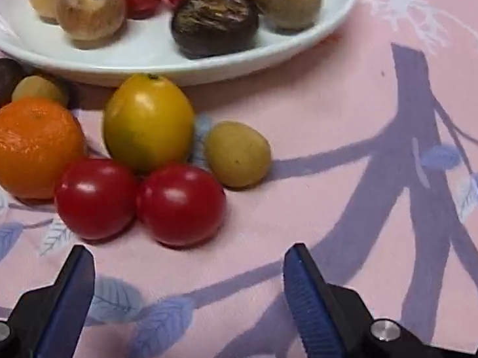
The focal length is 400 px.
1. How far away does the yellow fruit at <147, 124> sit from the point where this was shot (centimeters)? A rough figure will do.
~15 cm
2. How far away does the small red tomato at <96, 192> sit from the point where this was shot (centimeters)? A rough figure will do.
~14 cm
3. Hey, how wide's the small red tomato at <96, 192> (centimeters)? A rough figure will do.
~3 cm
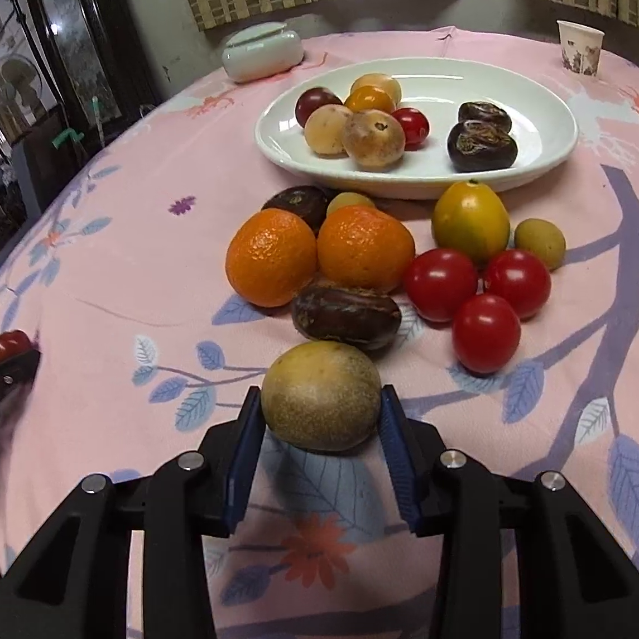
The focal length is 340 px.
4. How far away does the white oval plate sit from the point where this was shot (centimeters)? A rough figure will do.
~28 cm
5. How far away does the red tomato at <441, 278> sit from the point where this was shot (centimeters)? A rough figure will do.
~13 cm
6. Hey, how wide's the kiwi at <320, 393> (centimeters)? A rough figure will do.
~4 cm
